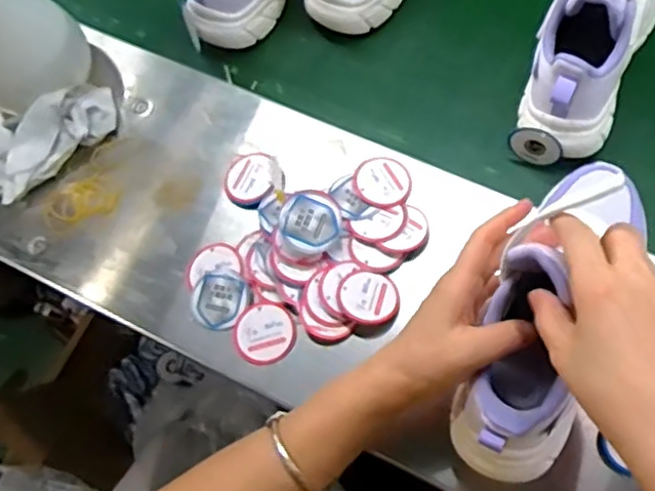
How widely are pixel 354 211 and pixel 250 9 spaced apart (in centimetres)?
24.2

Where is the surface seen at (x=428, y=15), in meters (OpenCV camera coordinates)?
(0.103, -0.231, 0.651)

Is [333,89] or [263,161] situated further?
[333,89]

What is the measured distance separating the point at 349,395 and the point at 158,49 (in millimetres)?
455

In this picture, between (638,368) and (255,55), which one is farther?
(255,55)

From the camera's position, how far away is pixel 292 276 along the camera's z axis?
21.34 inches

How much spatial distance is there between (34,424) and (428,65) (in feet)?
2.342

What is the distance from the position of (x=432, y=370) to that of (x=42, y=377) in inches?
27.86

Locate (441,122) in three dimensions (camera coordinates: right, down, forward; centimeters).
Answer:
(10.7, -11.6, 60.7)

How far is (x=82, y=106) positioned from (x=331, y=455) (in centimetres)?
39.3

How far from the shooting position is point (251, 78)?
669 mm

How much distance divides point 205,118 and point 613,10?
362 mm

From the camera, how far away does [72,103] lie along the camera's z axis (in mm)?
623

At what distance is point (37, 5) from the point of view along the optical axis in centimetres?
61.6

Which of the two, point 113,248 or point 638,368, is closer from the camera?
point 638,368

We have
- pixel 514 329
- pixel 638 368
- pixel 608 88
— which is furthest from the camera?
pixel 608 88

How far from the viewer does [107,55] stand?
692mm

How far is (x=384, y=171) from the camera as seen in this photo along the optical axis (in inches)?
22.17

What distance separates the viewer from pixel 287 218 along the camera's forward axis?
20.85 inches

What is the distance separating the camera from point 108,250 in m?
0.610

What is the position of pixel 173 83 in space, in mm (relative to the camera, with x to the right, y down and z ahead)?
(-140, -151, 646)

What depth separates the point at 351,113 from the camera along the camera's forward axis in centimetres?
63.1

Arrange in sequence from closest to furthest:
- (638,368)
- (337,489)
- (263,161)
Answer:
(638,368), (263,161), (337,489)
